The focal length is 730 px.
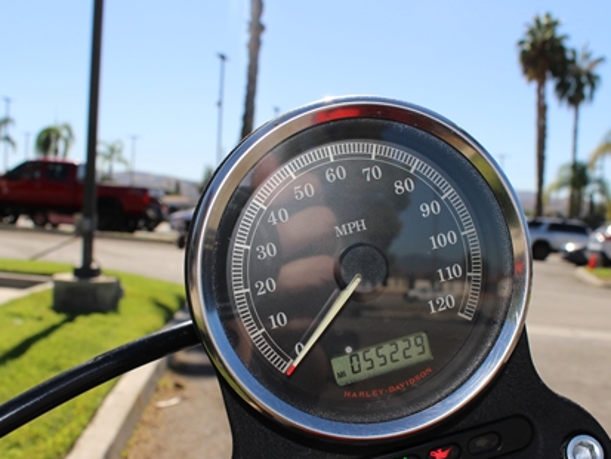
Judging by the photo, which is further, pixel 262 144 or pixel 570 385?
pixel 570 385

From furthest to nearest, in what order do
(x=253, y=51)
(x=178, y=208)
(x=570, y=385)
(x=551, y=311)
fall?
(x=178, y=208)
(x=253, y=51)
(x=551, y=311)
(x=570, y=385)

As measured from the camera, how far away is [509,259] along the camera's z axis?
1.09 m

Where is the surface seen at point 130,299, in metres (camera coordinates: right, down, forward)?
(-2.19, 0.88, 9.23)

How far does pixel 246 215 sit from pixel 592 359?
26.6 feet

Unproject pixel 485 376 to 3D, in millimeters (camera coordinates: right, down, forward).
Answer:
(255, 208, 1021)

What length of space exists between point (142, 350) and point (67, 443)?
3.50 metres

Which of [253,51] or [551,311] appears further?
[253,51]

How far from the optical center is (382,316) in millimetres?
1059

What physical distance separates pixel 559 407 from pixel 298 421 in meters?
0.38

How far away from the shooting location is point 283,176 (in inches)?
41.3

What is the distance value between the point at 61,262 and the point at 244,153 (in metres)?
13.9

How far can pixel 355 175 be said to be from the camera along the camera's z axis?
1067mm

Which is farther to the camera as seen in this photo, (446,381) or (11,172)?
(11,172)

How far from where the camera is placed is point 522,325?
1.04 m

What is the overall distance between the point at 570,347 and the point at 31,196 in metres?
17.7

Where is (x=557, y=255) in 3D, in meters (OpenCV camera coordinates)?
(11.23, 1.16, 32.39)

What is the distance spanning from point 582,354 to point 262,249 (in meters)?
8.30

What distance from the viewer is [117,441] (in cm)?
446

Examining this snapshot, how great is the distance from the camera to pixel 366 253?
1.04m

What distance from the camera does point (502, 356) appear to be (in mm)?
1025

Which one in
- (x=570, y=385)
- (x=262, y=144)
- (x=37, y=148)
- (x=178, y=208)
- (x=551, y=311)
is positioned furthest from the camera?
(x=37, y=148)

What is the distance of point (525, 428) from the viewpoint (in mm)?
1011
